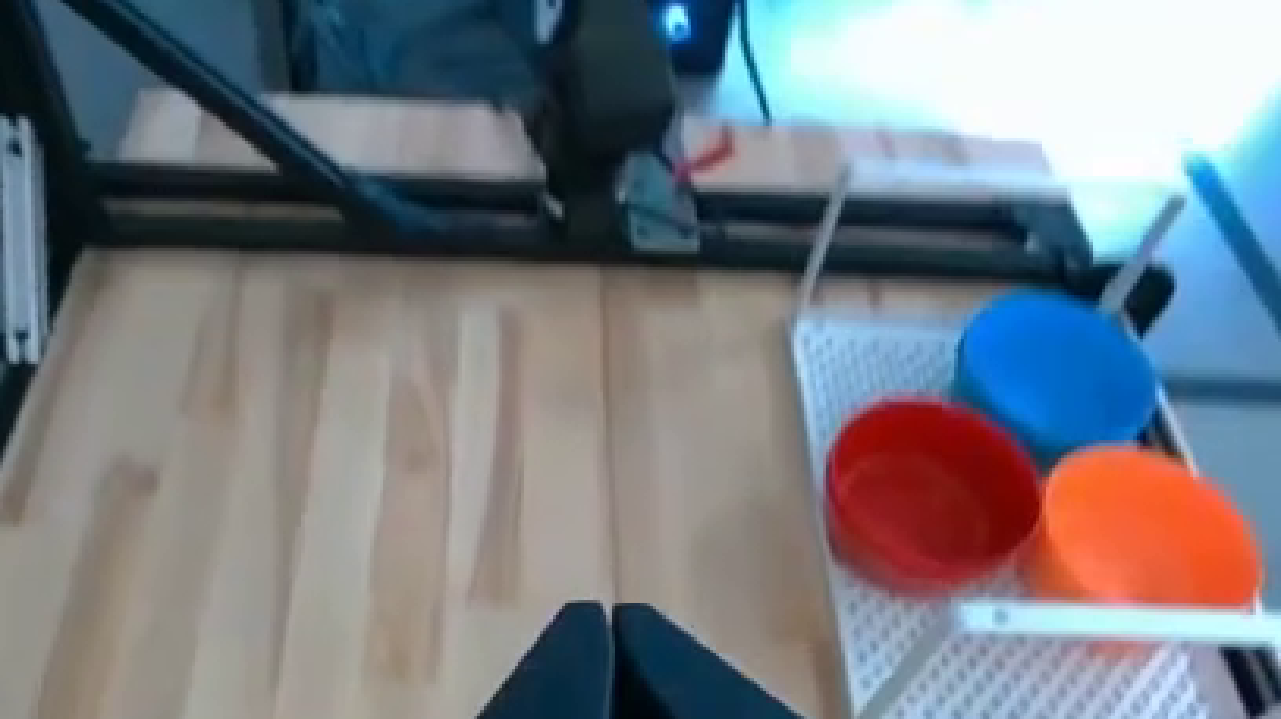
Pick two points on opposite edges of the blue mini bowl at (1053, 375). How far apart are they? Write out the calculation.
Real size ≈ 12.2 cm
Edges: (976, 314), (1134, 438)
Apparent size = √((1134 - 976)² + (438 - 314)²) = 201 px
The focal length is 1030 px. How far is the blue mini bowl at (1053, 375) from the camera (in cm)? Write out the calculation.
Depth = focal length · real size / apparent size = 1030 · 12.2 / 201 = 62.5 cm
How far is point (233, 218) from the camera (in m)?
0.736
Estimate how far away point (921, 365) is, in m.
0.706
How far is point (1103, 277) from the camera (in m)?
0.734
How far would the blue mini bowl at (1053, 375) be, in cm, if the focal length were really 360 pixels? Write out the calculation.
Depth = focal length · real size / apparent size = 360 · 12.2 / 201 = 21.9 cm
